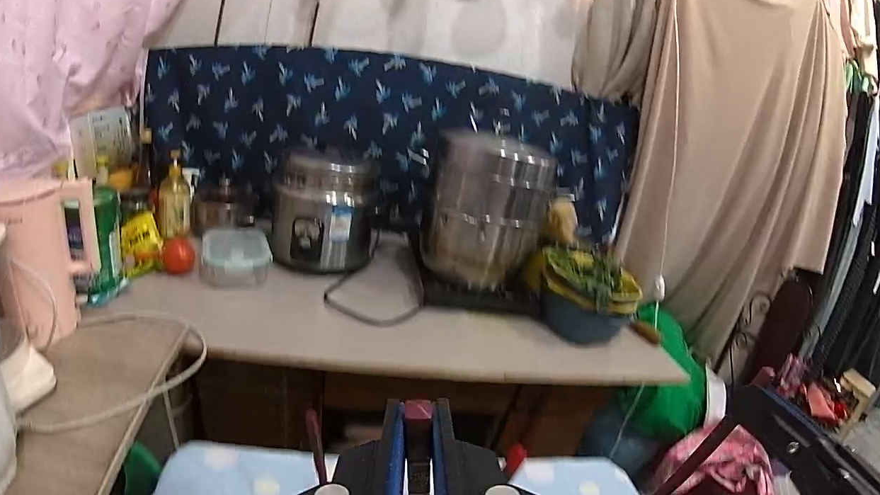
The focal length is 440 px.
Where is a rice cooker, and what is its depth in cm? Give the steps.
Location: (321, 224)
Edges: (319, 273), (326, 152)
Size in pixels = √((326 - 319)² + (273 - 152)²) = 121 px
True size ≈ 26.5 cm
Depth = focal length · true size / size in pixels = 440 · 26.5 / 121 = 96.4 cm
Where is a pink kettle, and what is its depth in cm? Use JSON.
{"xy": [56, 256], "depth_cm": 49.6}
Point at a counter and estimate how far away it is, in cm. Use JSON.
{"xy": [417, 334], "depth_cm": 82.6}
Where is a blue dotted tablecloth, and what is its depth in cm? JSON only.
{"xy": [247, 490], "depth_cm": 47.8}
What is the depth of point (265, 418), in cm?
89.1
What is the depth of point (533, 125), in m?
1.14
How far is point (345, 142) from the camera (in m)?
1.11
